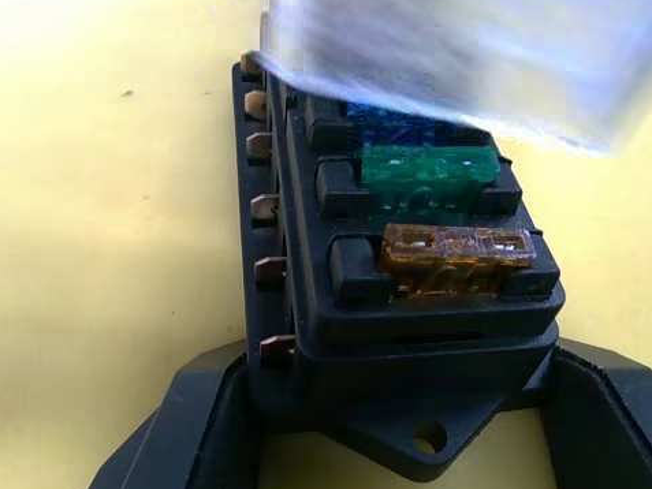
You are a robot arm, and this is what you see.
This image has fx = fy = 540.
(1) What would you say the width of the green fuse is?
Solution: 0.4 inches
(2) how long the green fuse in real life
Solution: 0.8 inches
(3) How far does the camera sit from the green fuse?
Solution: 3.0 inches
